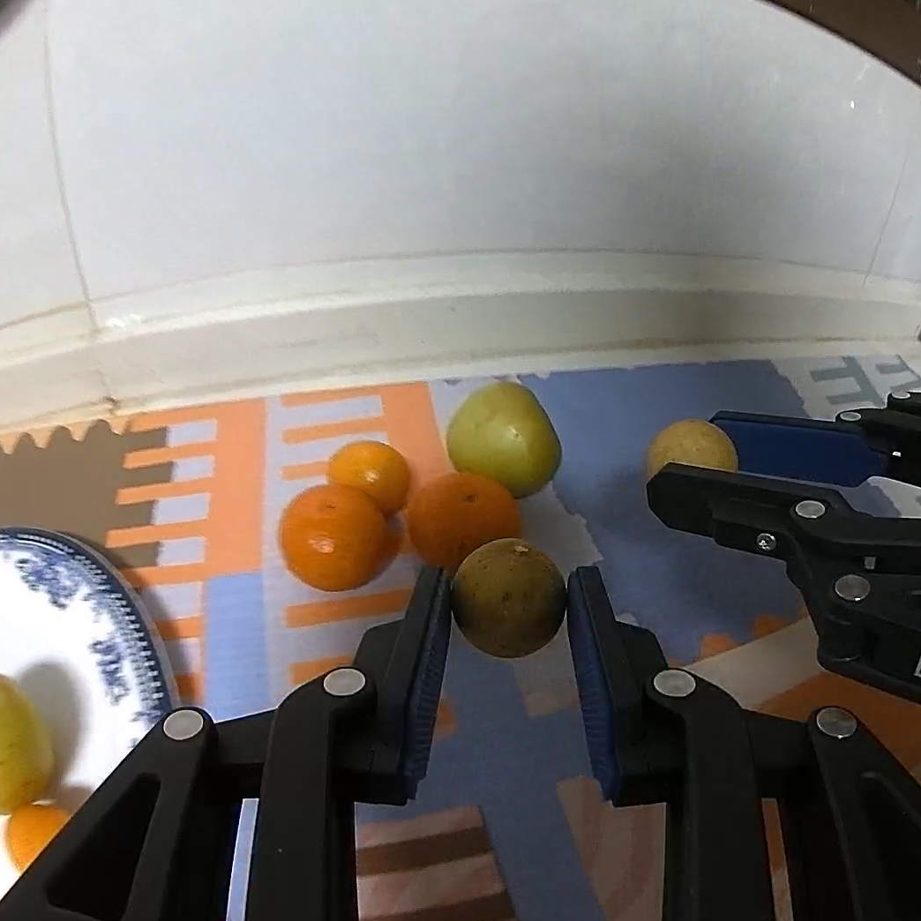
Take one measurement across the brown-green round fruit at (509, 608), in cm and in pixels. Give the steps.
True size ≈ 2.8 cm
Edges: (509, 538), (509, 657)
Size in the image = 657 - 538 = 119 px
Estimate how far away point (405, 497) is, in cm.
22.0
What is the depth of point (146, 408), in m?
0.260
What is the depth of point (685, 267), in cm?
33.5
